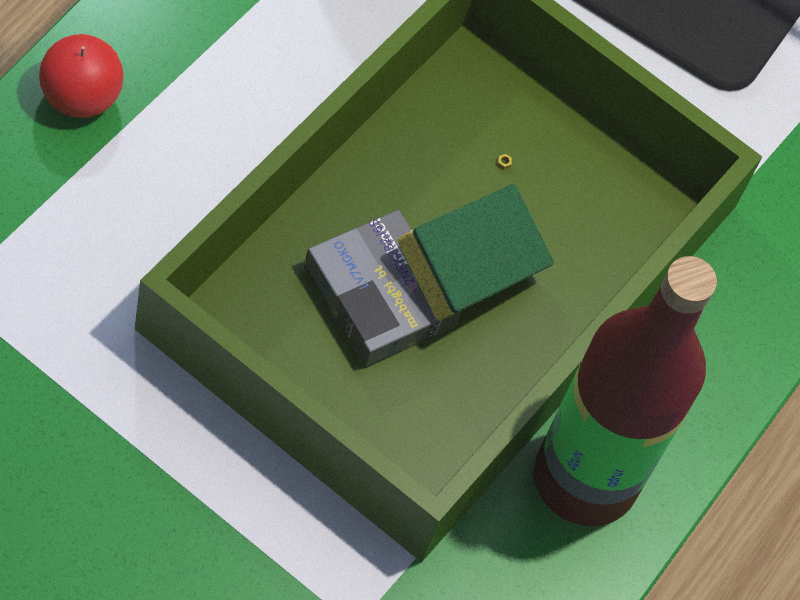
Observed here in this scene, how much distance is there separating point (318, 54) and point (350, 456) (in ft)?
1.19

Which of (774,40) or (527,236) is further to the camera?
(774,40)

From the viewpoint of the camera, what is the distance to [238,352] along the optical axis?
5.570 ft

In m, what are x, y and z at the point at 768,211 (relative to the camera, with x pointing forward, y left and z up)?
(1.898, -0.275, 0.066)

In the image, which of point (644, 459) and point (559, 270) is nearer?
point (644, 459)

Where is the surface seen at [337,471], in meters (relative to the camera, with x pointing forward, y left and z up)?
(1.716, 0.042, -0.116)

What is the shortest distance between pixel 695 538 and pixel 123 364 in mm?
1032

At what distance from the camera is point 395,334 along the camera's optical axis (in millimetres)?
1771

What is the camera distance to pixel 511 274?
1788mm

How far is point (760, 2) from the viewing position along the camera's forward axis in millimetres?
1971

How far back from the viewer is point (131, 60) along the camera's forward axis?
1.88m

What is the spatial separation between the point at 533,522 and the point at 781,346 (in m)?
0.24

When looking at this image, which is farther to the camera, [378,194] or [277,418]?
[378,194]

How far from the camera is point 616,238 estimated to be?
73.39 inches

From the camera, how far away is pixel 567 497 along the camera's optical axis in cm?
173.2

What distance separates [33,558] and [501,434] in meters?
0.32

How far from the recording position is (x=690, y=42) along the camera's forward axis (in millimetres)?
1944

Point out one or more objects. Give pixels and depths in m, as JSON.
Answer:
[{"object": "box", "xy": [374, 289], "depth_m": 1.785}, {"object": "sponge", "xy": [475, 251], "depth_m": 1.777}]
